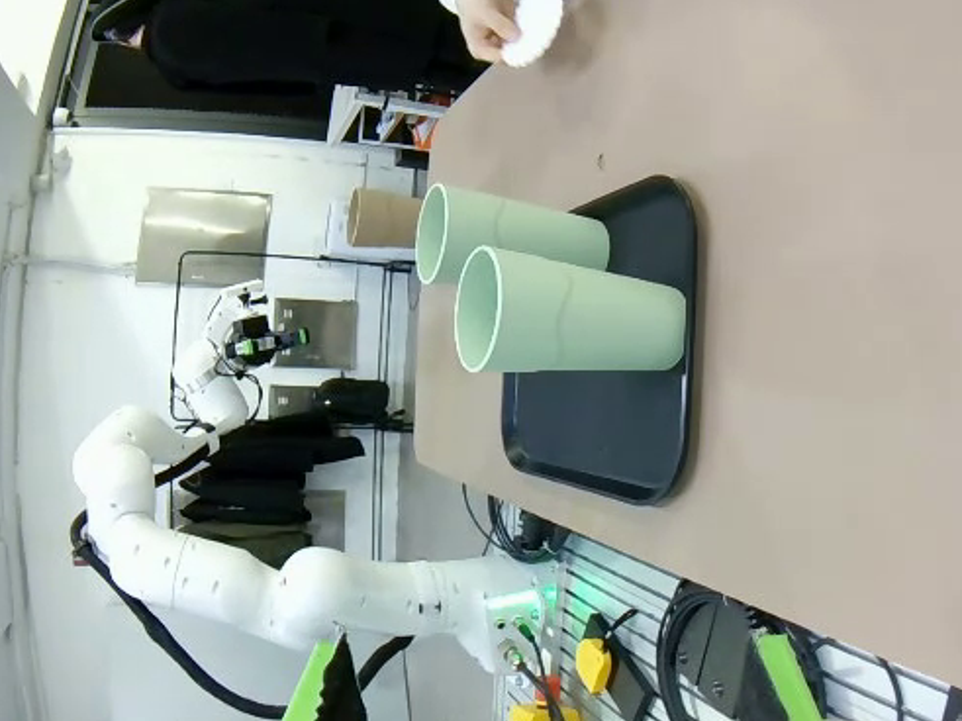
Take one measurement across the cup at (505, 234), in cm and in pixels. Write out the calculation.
Physical span ~ 17.2 cm
Opposite edges: (416, 234), (608, 234)
Span in the image = 608 - 416 = 192 px
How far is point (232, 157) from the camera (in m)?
3.78
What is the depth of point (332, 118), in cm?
343.4
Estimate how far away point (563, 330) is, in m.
0.46
